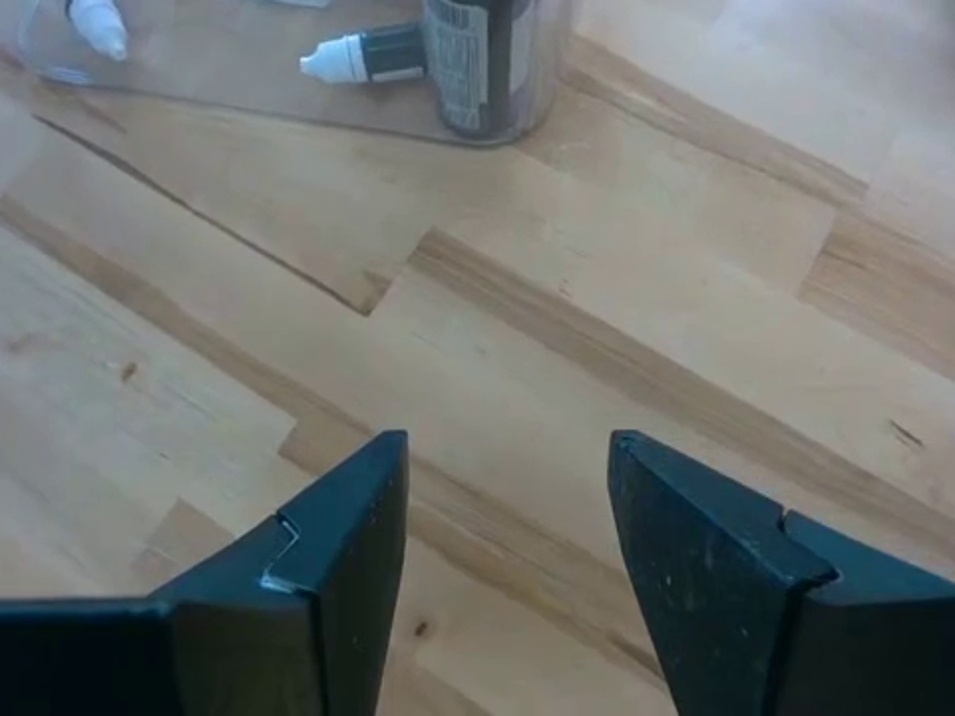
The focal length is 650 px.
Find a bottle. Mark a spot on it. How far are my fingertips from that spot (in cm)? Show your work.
Where the fingertips would meet: at (522, 466), depth: about 10.9 cm
Bottle: at (500, 86), depth: about 22.3 cm
Forward = object depth - fingertip depth = 22.3 - 10.9 = 11.4 cm
Right of the fingertips: about 0.4 cm
Down from the fingertips: about -11.1 cm
Distance = sqrt(forward^2 + right^2 + down^2) = sqrt(11.4^2 + 0.4^2 + (-11.1)^2) = 15.9 cm
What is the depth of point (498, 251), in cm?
24.3
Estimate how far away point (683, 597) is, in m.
0.080
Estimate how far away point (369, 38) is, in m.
0.249
